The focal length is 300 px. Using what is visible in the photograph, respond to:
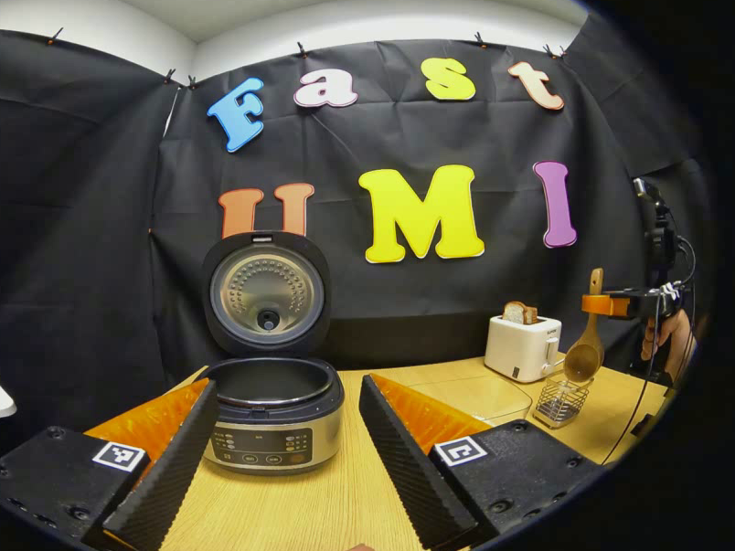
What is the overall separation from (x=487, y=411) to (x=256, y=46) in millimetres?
1781

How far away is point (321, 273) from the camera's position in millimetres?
448

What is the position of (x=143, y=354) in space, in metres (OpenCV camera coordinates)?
(-0.712, 0.322, 0.713)

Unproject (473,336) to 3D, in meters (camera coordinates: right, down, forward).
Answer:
(0.312, 0.197, 0.783)

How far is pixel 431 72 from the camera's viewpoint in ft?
2.487

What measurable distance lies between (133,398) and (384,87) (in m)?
1.478

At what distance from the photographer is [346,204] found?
79.7cm

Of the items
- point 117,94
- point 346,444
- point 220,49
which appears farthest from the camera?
point 220,49

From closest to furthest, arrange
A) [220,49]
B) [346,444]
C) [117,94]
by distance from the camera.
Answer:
[346,444] < [117,94] < [220,49]

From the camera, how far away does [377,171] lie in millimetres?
781

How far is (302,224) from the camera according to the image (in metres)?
0.806

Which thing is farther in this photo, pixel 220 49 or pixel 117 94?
pixel 220 49

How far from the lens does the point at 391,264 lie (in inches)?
30.66

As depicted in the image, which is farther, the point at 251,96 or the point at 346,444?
the point at 251,96

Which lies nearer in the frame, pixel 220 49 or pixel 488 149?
pixel 488 149

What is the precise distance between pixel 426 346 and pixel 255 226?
2.125ft

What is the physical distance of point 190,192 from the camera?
82.0cm

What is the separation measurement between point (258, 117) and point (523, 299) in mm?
1107

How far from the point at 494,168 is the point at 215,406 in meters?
0.873

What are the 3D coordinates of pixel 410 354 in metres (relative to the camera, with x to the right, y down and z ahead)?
(0.131, 0.256, 0.801)

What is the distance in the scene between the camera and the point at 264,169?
83.7 centimetres

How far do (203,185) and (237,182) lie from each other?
133 mm

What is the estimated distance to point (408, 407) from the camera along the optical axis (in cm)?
11.7
